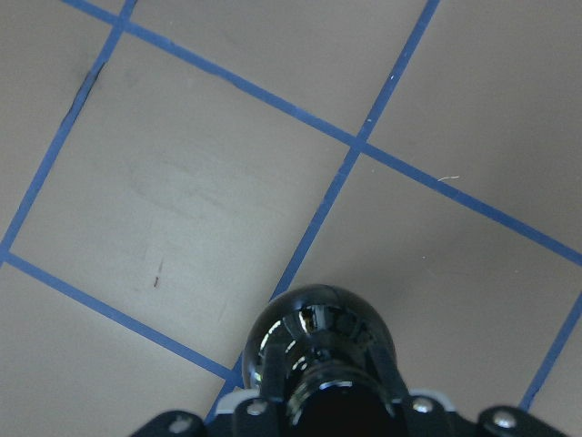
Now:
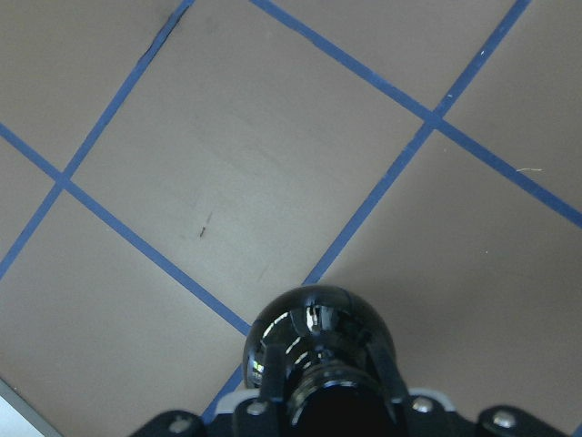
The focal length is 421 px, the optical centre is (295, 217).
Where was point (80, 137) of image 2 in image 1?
[12, 206]
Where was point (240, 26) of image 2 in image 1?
[161, 76]
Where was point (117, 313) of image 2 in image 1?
[82, 377]
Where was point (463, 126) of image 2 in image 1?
[385, 146]
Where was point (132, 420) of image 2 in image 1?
out of view
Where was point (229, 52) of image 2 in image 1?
[154, 103]
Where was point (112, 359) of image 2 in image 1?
[84, 423]
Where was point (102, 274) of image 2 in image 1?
[59, 341]
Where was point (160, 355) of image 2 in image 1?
[133, 409]
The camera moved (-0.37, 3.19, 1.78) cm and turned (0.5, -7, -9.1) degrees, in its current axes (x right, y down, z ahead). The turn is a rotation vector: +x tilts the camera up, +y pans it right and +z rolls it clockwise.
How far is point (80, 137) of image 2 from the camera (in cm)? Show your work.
Same point in image 1: (12, 206)
Lens distortion: small
Corrected for the turn = (12, 206) rotated by (-0.5, 7, 9.1) degrees = (86, 173)
Parallax in y = 173 − 137 = 36 px
Pixels from centre = 173 − 217 = -44 px
Depth = (focal length × move down − pixels from centre × move ahead) / parallax = (421 × 3.19 − (-44) × 1.78) / 36 = (1342.99 − (-78.32)) / 36 = 1421.31 / 36 = 39.5 cm
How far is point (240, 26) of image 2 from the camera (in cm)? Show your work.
Same point in image 1: (161, 76)
Lens distortion: small
Corrected for the turn = (161, 76) rotated by (-0.5, 7, 9.1) degrees = (239, 69)
Parallax in y = 69 − 26 = 43 px
Pixels from centre = 69 − 217 = -148 px
Depth = (focal length × move down − pixels from centre × move ahead) / parallax = (421 × 3.19 − (-148) × 1.78) / 43 = (1342.99 − (-263.44)) / 43 = 1606.43 / 43 = 37.4 cm
